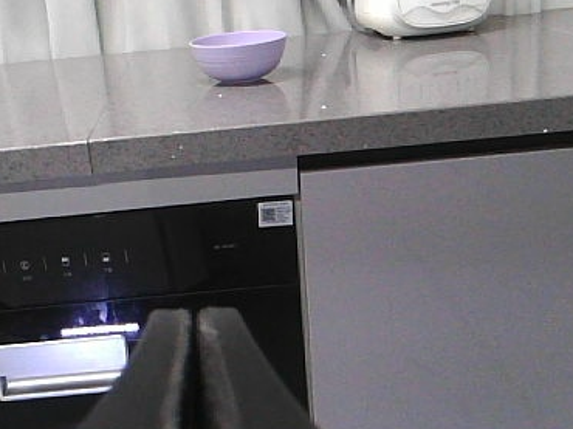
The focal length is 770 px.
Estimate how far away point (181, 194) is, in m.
0.88
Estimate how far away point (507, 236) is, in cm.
89.1
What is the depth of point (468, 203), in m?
0.88
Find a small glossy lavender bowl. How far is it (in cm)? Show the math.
Location: (236, 58)
Edge pixels: (197, 60), (282, 53)
Size in pixels = √((282 - 197)² + (60 - 53)²) = 85 px
Real size ≈ 11.4 cm
Depth = focal length · real size / size in pixels = 770 · 11.4 / 85 = 103.3 cm
